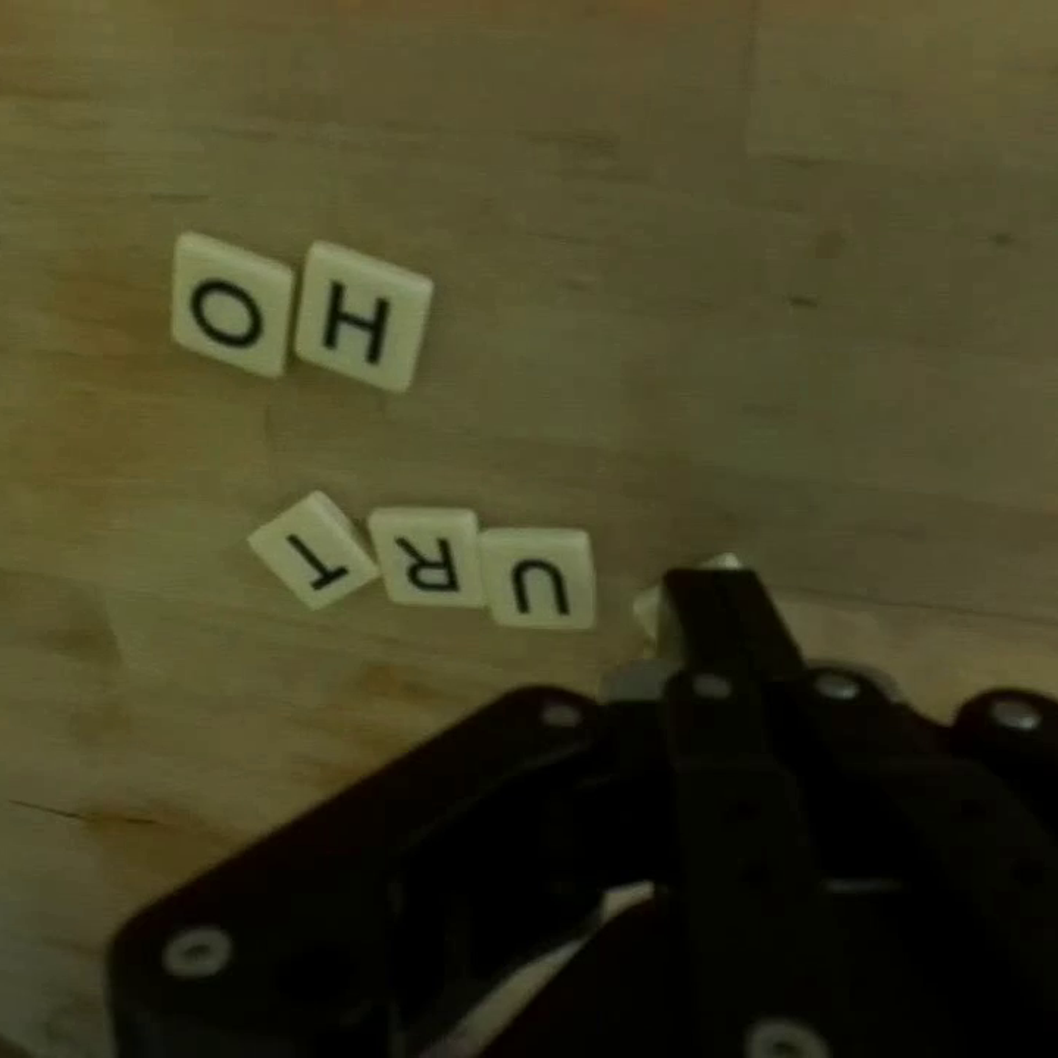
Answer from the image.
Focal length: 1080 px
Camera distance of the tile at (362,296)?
Maybe 157 mm.
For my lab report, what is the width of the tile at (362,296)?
I'd estimate 19 mm.
